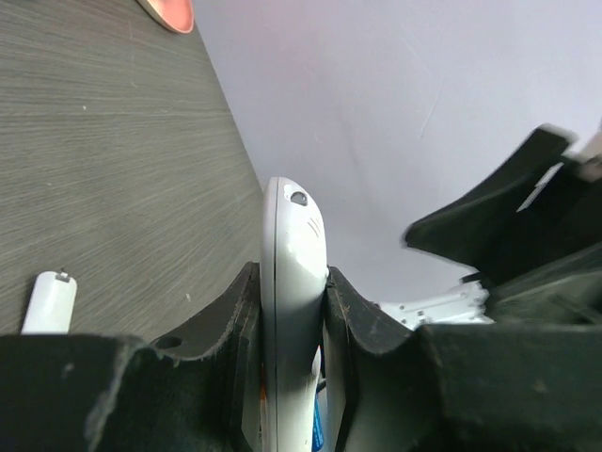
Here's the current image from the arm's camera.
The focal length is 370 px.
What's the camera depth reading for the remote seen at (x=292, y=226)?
The remote seen at (x=292, y=226) is at a depth of 10.3 cm.
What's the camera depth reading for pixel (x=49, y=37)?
Pixel (x=49, y=37) is at a depth of 29.6 cm.
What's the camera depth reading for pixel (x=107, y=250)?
Pixel (x=107, y=250) is at a depth of 28.6 cm.
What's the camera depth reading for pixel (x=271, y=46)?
Pixel (x=271, y=46) is at a depth of 65.1 cm.
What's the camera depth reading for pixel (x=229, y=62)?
Pixel (x=229, y=62) is at a depth of 66.6 cm.
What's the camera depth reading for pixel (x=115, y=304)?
Pixel (x=115, y=304) is at a depth of 27.6 cm.
